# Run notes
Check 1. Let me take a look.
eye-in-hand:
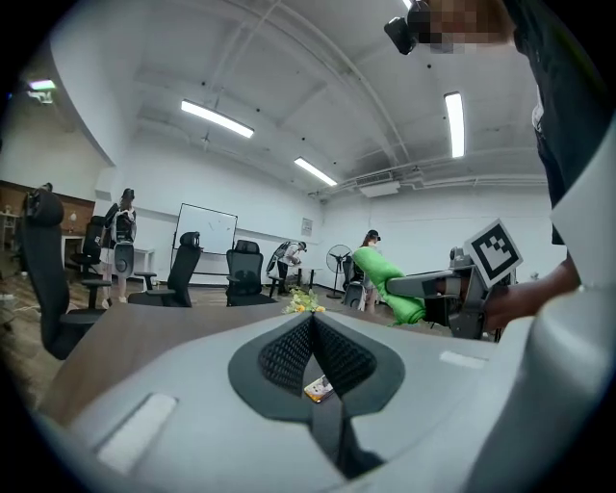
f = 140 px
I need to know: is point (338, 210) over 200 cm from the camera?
yes
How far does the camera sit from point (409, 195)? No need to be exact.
approximately 318 cm
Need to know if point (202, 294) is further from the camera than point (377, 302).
no
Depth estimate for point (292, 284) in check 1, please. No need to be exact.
approximately 389 cm
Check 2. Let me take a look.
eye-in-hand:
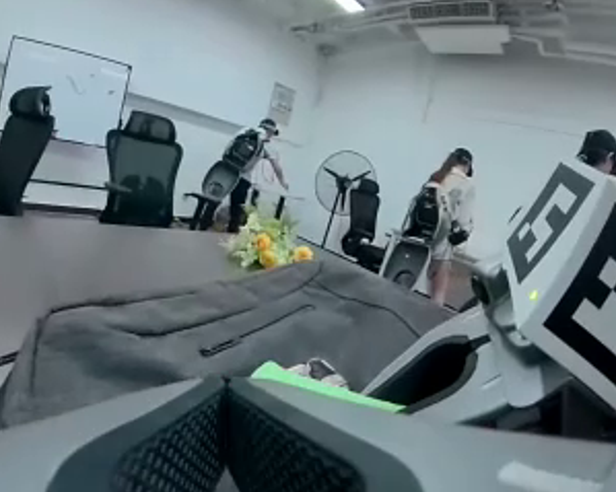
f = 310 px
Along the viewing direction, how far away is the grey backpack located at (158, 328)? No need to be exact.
approximately 24 cm
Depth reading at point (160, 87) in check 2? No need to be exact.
approximately 287 cm
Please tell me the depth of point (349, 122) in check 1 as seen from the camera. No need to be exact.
approximately 216 cm
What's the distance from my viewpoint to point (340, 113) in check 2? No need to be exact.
approximately 444 cm
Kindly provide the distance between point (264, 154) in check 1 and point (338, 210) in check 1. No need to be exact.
approximately 283 cm
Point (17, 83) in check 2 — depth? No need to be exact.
approximately 173 cm
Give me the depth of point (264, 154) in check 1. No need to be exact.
approximately 306 cm
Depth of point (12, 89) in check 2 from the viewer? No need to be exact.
approximately 173 cm
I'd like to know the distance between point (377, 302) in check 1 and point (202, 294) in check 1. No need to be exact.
approximately 392 cm
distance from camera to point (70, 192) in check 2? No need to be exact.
approximately 256 cm
